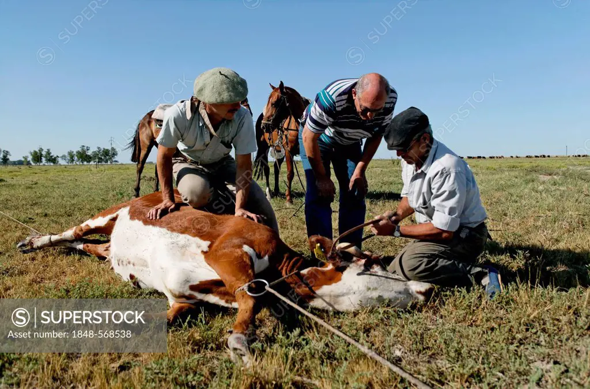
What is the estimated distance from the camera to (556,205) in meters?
7.56

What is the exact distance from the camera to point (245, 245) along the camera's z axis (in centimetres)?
340

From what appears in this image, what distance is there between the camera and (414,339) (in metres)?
2.78

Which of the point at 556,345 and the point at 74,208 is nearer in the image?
the point at 556,345

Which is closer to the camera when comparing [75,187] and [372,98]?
[372,98]

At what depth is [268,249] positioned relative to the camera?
11.4 feet

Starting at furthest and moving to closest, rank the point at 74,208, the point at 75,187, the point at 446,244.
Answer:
the point at 75,187, the point at 74,208, the point at 446,244

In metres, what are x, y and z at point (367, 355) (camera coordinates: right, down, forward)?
(0.46, 1.03, 2.58)

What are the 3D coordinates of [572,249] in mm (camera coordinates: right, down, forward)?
(3227, 637, 4691)

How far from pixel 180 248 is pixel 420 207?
7.06 feet

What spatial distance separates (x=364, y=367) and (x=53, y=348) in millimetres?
2076

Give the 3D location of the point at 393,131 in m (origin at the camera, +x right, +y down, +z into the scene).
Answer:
(0.78, -0.51, 3.21)

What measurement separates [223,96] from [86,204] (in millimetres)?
7054

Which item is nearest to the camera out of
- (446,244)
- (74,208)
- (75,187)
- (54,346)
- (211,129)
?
(54,346)

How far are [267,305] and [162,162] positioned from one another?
6.54ft

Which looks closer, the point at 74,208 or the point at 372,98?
the point at 372,98

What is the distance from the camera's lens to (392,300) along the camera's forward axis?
123 inches

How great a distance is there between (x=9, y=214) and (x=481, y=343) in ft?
28.2

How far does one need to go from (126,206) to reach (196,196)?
36.3 inches

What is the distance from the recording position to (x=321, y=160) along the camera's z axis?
472cm

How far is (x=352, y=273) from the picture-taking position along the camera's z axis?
10.5 ft

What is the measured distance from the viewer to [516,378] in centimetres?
230

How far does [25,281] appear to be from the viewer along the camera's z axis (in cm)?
397
